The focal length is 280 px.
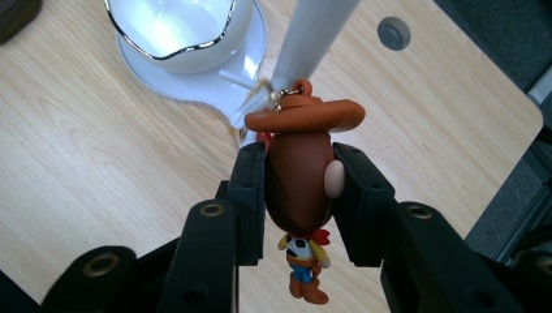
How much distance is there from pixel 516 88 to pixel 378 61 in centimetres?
21.7

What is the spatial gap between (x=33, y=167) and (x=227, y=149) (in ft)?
0.658

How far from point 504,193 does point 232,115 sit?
1504 millimetres

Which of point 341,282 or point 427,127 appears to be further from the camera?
point 427,127

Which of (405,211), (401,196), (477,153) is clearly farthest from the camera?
(477,153)

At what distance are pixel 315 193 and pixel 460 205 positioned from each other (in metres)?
0.366

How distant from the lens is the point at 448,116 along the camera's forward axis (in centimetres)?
38.2

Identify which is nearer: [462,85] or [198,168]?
[198,168]

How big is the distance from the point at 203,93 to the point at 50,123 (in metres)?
0.165

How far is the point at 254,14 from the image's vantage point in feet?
1.126

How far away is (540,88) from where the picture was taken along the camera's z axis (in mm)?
1345

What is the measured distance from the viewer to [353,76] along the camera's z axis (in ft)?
1.198

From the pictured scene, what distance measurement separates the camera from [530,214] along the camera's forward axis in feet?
4.333

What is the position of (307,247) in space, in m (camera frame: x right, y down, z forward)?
(0.010, 0.029, 0.089)

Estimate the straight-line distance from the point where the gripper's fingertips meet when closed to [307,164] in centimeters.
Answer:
2.4

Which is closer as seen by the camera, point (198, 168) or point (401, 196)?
point (198, 168)

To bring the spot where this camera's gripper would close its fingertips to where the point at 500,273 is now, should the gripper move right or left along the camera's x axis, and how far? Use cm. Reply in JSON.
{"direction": "right", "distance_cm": 4.1}

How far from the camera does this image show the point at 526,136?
0.401 m

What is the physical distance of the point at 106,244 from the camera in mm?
294

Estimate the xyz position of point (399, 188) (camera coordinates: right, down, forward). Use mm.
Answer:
(156, 41, 357)

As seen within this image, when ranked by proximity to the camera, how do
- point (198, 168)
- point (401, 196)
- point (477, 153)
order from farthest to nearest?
1. point (477, 153)
2. point (401, 196)
3. point (198, 168)

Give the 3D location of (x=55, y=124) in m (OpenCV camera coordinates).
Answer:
(-0.236, -0.034, 0.300)

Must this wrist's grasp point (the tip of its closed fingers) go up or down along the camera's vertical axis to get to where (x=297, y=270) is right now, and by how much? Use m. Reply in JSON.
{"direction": "down", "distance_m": 0.029}

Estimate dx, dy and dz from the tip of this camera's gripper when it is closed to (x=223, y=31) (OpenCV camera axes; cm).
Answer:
(-5.4, -11.4, 13.3)

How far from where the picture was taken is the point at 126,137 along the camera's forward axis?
311 mm

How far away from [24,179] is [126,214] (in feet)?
0.354

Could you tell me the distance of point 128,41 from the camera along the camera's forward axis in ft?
0.828
